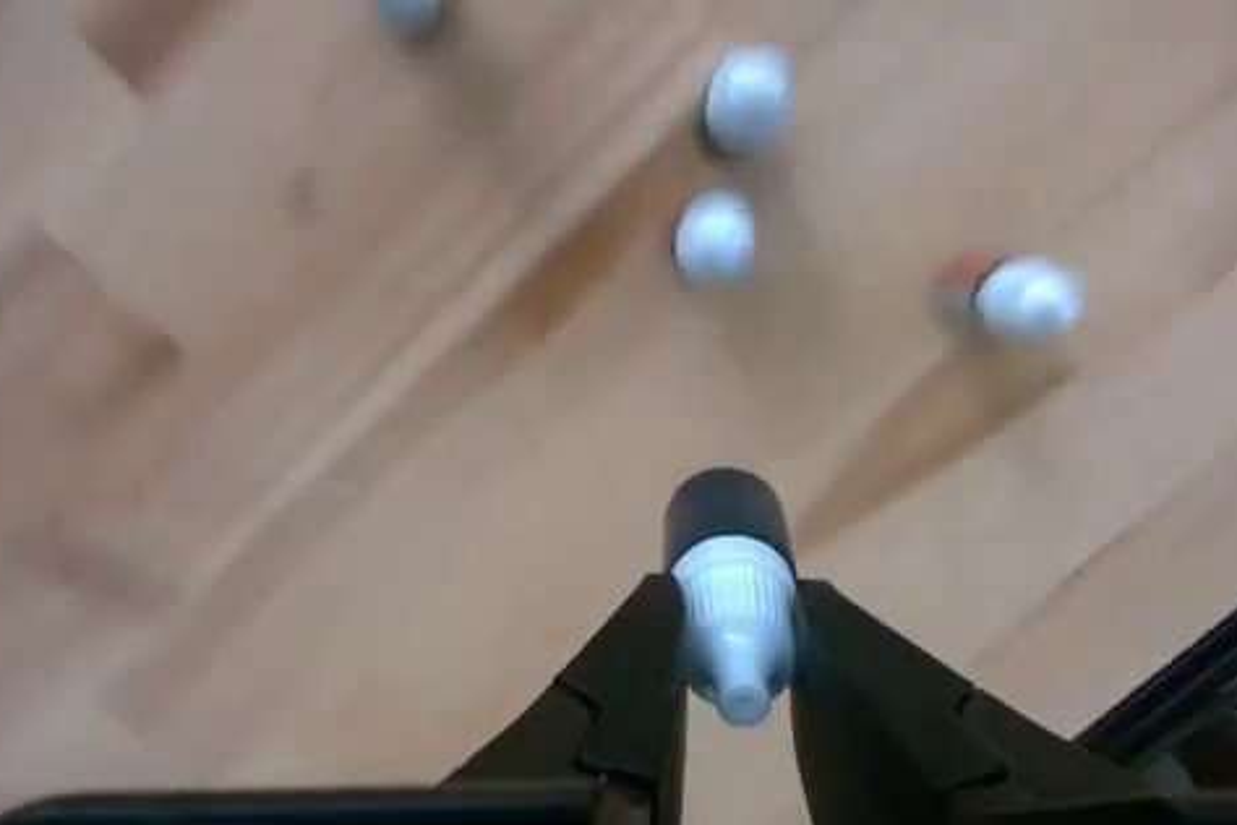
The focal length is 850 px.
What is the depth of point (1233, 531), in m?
0.27
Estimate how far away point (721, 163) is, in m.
0.22
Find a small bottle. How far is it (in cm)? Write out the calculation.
Position in the image: (1011, 291)
Opposite edges: (1009, 340), (1012, 256)
Apparent size = √((1012 − 1009)² + (340 − 256)²) = 84 px
Actual size ≈ 2.0 cm
Depth = focal length × actual size ÷ apparent size = 850 × 2.0 ÷ 84 = 20.2 cm
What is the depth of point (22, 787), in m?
0.25
